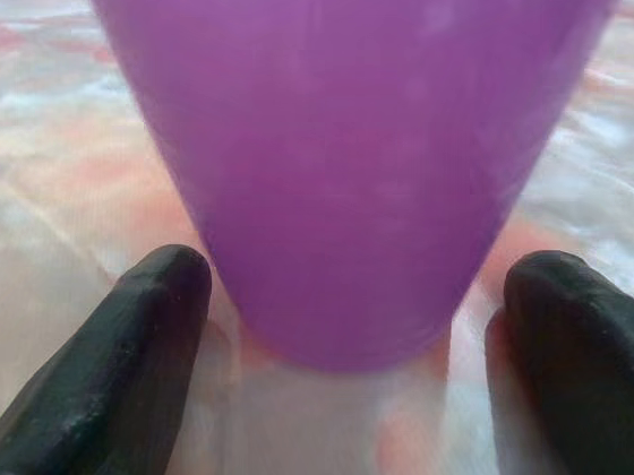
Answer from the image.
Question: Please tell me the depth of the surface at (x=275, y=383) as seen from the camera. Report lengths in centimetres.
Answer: roughly 9.6 centimetres

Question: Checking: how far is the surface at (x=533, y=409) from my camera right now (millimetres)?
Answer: roughly 87 millimetres

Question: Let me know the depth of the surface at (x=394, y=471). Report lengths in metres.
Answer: roughly 0.082 metres

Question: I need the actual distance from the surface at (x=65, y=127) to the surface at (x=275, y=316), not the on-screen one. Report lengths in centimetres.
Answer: roughly 14.3 centimetres

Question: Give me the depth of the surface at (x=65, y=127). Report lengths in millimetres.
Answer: roughly 186 millimetres

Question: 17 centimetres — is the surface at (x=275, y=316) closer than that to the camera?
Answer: yep

